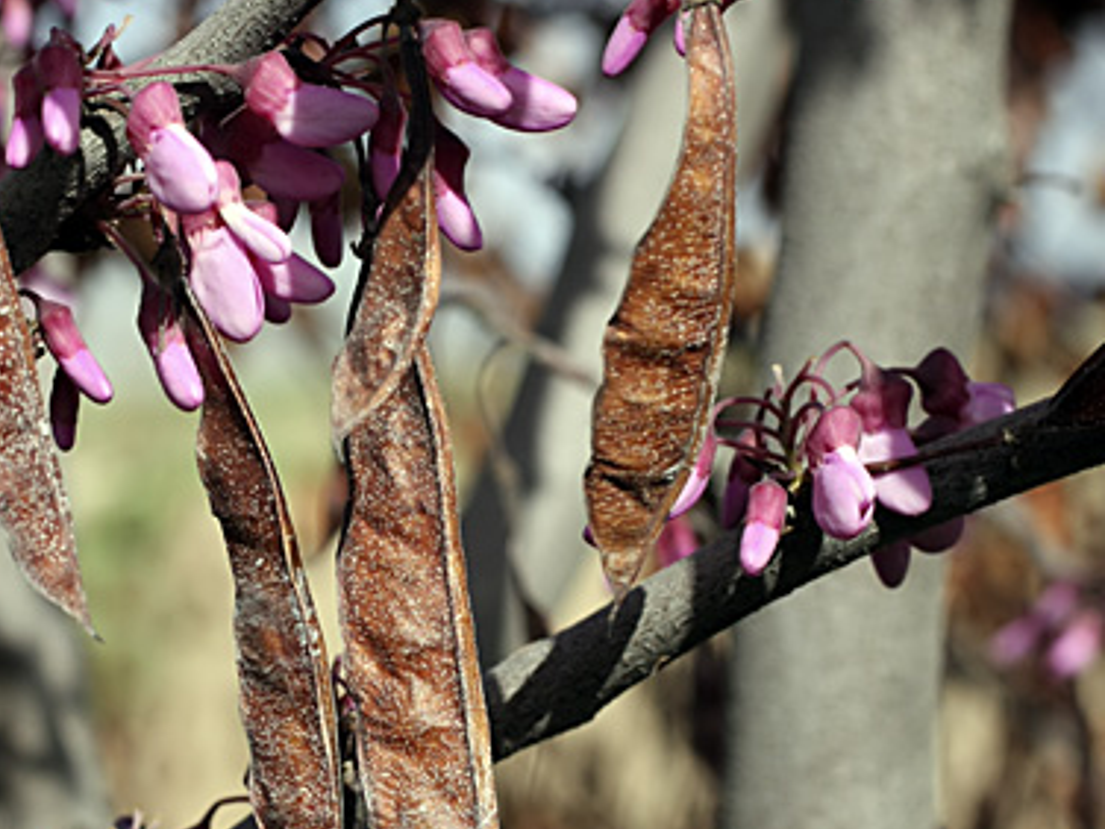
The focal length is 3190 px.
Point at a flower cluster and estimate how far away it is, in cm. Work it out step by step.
Location: (260, 174)
Opposite edges: (42, 310), (536, 74)
Size in the image = sqrt((536 - 42)**2 + (310 - 74)**2) = 547 px
Actual size ~ 6.7 cm
Distance from the camera = focal length * actual size / size in the image = 3190 * 6.7 / 547 = 39.1 cm
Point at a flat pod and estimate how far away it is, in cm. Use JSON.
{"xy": [421, 686], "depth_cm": 39.2}
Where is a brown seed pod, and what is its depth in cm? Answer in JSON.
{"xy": [271, 639], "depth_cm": 39.4}
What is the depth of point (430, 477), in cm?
38.8
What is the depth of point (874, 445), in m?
0.415
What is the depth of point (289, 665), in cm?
39.4
